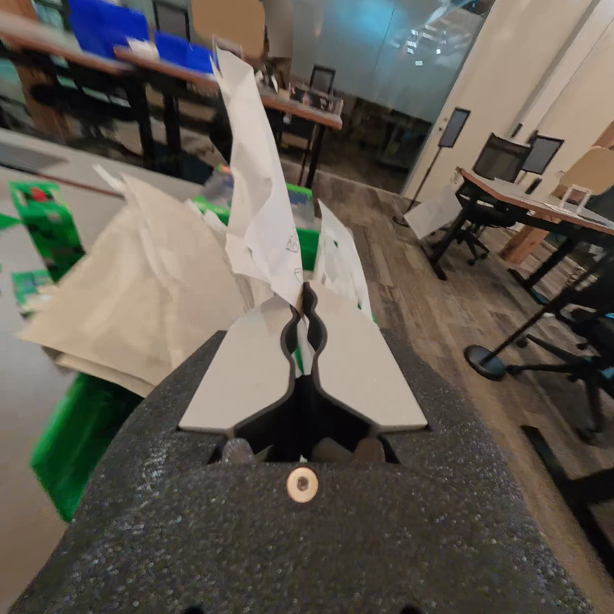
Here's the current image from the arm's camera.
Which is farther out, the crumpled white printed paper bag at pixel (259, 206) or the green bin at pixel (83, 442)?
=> The green bin.
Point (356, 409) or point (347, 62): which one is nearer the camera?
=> Point (356, 409).
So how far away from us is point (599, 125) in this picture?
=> 319.7 cm.
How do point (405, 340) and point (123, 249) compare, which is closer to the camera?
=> Point (123, 249).
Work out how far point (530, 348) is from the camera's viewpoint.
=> 178.9 cm.
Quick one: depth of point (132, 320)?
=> 16.4 cm.
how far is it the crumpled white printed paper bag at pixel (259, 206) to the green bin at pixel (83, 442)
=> 16.4 cm.
